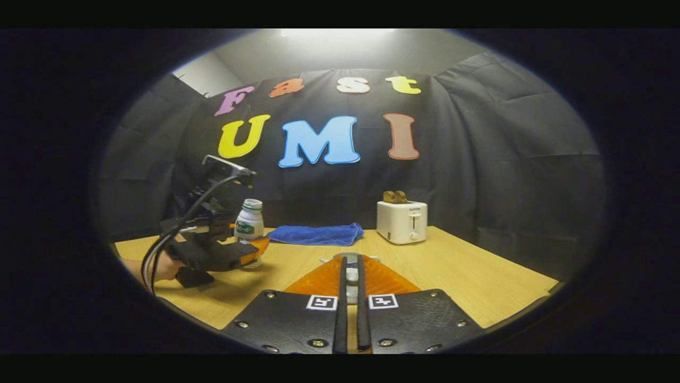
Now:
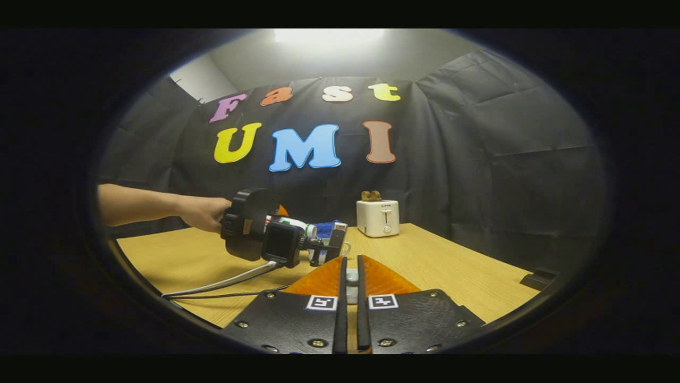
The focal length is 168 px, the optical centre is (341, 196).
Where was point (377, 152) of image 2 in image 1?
[400, 148]
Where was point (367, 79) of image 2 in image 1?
[384, 72]
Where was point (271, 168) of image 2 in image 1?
[280, 163]
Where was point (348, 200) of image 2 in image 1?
[367, 200]
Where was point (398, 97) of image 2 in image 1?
[418, 90]
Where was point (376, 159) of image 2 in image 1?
[399, 155]
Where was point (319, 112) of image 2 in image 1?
[334, 103]
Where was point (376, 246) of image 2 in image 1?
[402, 254]
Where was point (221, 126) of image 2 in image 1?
[226, 119]
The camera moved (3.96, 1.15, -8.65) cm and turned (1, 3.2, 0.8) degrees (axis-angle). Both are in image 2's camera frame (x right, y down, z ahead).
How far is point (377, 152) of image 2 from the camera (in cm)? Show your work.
Same point in image 1: (400, 148)
Lens distortion: too large to triangulate
Depth by eye: about 78.5 cm
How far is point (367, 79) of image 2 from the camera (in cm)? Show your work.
Same point in image 1: (384, 72)
Lens distortion: too large to triangulate
Depth by eye: about 85.2 cm
